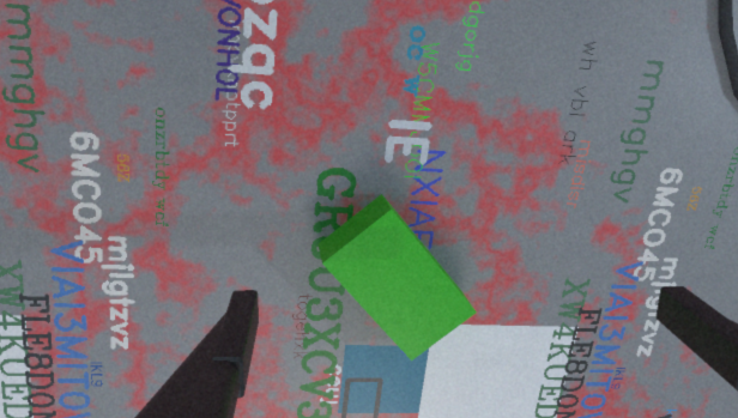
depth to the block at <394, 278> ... 15.4 centimetres
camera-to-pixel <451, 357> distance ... 18.1 centimetres
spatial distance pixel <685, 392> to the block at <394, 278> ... 11.5 centimetres
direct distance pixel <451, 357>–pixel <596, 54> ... 9.5 centimetres
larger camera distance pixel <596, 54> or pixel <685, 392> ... Pixel <685, 392>
